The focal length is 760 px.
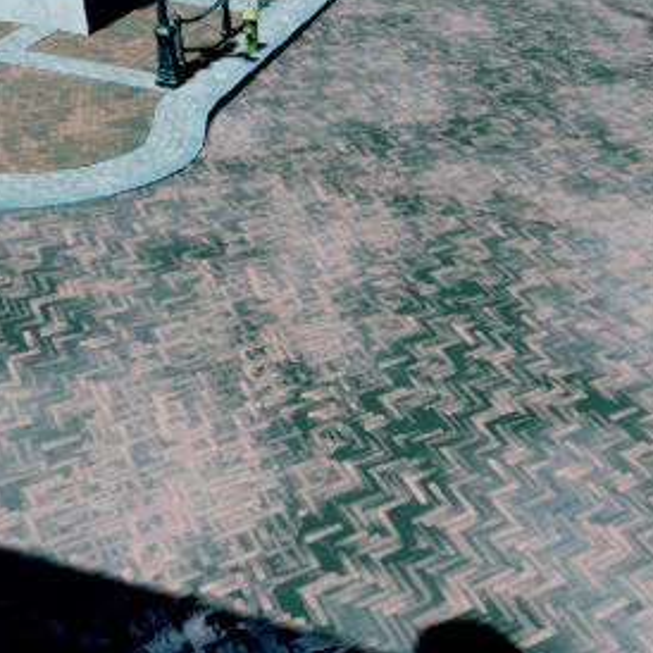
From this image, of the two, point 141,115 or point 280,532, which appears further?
point 141,115

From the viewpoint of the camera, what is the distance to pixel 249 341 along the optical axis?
856 centimetres

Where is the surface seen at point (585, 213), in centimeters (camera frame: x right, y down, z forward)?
(372, -153, 1122)

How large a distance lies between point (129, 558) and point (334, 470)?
6.56 feet

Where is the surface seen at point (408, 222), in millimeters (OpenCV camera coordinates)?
(1146, -1327, 10812)

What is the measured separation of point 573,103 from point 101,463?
11195 mm

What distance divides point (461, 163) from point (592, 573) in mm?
7701

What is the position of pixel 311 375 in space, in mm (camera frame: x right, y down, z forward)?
(-152, 561, 8126)

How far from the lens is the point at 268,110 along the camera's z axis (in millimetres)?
13642

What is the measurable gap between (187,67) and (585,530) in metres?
11.1

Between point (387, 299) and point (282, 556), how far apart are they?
3.99m

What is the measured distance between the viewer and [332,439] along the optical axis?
7349 mm

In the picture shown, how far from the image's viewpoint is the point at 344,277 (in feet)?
31.7

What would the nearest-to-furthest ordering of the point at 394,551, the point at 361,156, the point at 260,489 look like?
the point at 394,551 → the point at 260,489 → the point at 361,156

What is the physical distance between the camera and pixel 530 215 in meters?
11.1

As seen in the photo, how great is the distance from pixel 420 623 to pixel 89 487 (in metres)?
3.19

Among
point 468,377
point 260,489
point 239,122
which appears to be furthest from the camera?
point 239,122

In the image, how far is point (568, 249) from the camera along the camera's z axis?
10.4 meters

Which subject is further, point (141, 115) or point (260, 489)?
point (141, 115)

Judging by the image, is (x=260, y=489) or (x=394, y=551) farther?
(x=260, y=489)

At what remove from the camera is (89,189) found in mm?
11131

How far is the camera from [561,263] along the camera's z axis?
10.1 m

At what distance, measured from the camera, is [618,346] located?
8.70m
